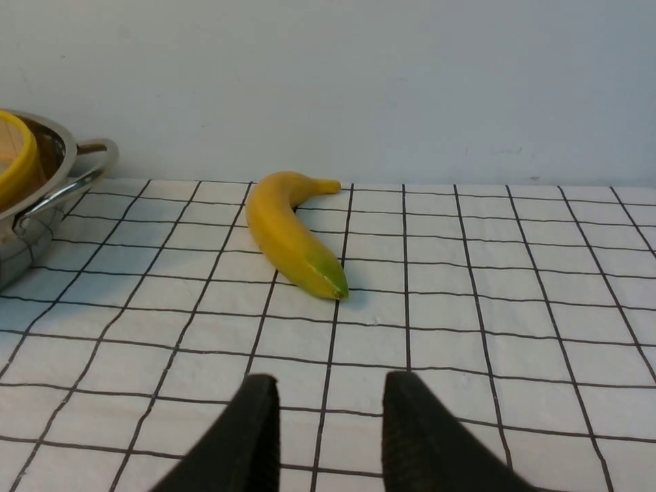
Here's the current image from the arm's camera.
depth order the spot at pixel <26, 412> vs the spot at pixel <519, 108> - farther:
the spot at pixel <519, 108>
the spot at pixel <646, 214> depth estimate:
53.7cm
the spot at pixel <208, 359> depth from viewpoint:
37.9cm
the spot at pixel <303, 35> to the spot at pixel <646, 214> dist:
32.5cm
the spot at pixel <296, 100> camera depth:
54.3cm
the spot at pixel <340, 128> camera depth:
55.7cm
